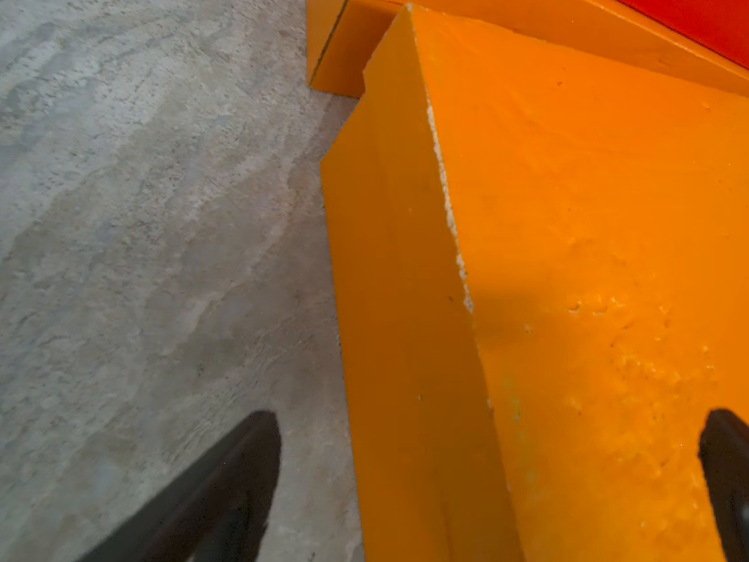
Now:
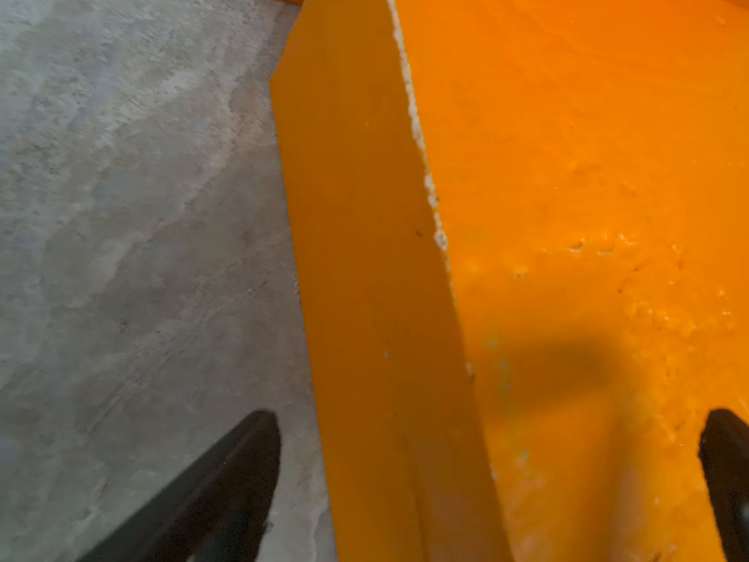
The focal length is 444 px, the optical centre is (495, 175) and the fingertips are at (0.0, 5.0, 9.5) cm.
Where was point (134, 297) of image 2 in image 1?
[209, 347]
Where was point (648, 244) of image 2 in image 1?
[636, 305]
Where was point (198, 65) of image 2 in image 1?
[264, 151]
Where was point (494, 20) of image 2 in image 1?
[509, 127]
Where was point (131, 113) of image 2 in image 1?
[212, 192]
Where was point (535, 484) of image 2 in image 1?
[541, 497]
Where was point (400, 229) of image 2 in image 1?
[435, 294]
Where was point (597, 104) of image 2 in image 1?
[594, 188]
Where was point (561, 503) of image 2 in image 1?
[564, 518]
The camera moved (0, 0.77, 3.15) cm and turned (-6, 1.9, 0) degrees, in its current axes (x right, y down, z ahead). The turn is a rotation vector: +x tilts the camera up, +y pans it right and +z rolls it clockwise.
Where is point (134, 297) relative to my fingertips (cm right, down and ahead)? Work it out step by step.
In image 1: (209, 347)
Lens distortion: small
With the camera's turn undone = (209, 347) rotated by (6, -1.9, 0) degrees = (198, 299)
Shift in x = 198 - 134 = 64 px
Pixels from centre = 198 - 495 = -297 px
Depth = (focal length * move right - pixels from centre * move ahead) / shift = (444 * 0 - (-297) * 3.15) / 64 = (0 - (-935.55)) / 64 = 935.55 / 64 = 14.6 cm
Right of the camera ≈ -11.9 cm
Down from the camera ≈ 3.7 cm
From the fingertips = (right, down, depth) - fingertips = (-11.9, 3.7, 14.6) - (0.0, 5.0, 9.5) = (-11.9, -1.3, 5.1) cm
Between the fingers? no
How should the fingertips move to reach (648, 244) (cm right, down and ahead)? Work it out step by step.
In image 1: (636, 305)
Lens distortion: small
With the camera's turn undone = (636, 305) rotated by (6, -1.9, 0) degrees = (617, 255)
Shift in x = 617 - 648 = -31 px
Pixels from centre = 617 - 495 = 122 px
Depth = (focal length * move right - pixels from centre * move ahead) / shift = (444 * 0 - 122 * 3.15) / (-31) = (0 - 384.3) / (-31) = -384.3 / (-31) = 12.4 cm
Right of the camera = (x - centre x) * depth / focal length = (648 - 495) * 12.4 / 444 = 4.3 cm
Down from the camera = (y - centre y) * depth / focal length = (244 - 175) * 12.4 / 444 = 1.9 cm
From the fingertips = (right, down, depth) - fingertips = (4.3, 1.9, 12.4) - (0.0, 5.0, 9.5) = (4.3, -3.1, 2.9) cm
Between the fingers? no
